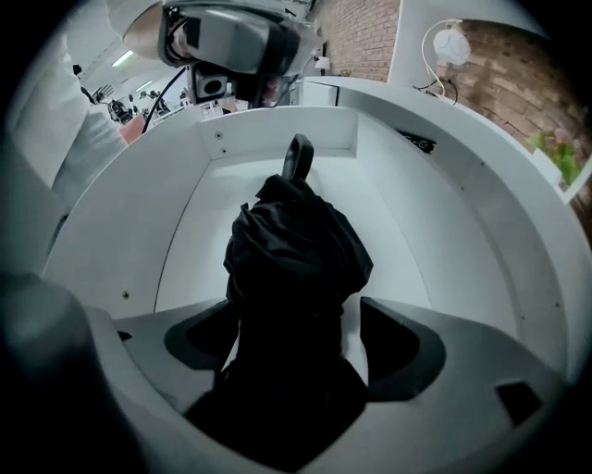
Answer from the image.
What's the depth of pixel (x=199, y=131) in this frame (cm)? Answer in JSON.
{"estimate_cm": 20.9}

For this image, determine the depth of pixel (x=349, y=211). In cm, please. Answer in JSON.
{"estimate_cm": 18.5}

Range to pixel (x=178, y=266) (cm)? Answer in JSON.
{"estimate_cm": 15.0}

Which object, pixel (x=346, y=159) or pixel (x=306, y=146), has more distance to the camera? Answer in JSON.
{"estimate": "pixel (x=346, y=159)"}

What is the depth value of pixel (x=264, y=147) (cm)? Answer in JSON.
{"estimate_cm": 26.2}

